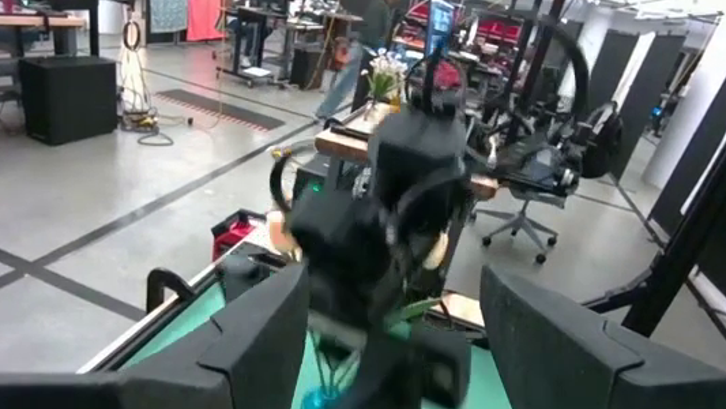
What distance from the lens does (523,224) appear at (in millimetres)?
3368

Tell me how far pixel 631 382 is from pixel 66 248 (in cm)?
259.6

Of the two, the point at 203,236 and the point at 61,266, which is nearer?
the point at 61,266

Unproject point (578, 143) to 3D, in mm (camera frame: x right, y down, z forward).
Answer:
(861, -242, 1767)

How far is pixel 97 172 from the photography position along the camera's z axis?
2940 millimetres

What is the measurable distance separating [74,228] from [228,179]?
1.130 meters

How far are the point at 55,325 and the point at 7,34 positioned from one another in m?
2.591

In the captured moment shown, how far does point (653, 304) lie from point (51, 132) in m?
3.673

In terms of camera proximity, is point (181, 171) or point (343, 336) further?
point (181, 171)

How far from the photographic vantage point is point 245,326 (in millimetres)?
72

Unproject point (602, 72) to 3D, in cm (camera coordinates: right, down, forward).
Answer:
(255.5, -140.0, 470.5)

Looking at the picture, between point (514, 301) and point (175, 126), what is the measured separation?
14.181 ft

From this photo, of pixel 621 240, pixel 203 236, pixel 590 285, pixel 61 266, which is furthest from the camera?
pixel 621 240

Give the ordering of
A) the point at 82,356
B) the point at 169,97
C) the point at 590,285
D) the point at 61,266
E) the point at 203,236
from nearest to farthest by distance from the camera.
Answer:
the point at 82,356, the point at 61,266, the point at 203,236, the point at 590,285, the point at 169,97

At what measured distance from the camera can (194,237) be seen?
8.198ft

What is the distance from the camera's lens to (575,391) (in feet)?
0.223

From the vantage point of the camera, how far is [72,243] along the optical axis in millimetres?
2214

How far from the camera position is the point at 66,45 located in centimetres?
336.6

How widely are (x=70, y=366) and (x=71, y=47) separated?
2.852 metres

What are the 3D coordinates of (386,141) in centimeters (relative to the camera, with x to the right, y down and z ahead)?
(1.4, -3.8, 26.5)

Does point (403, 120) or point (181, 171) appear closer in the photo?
point (403, 120)

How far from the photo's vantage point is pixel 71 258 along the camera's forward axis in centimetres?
210.4

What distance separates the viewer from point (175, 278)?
76.5 centimetres
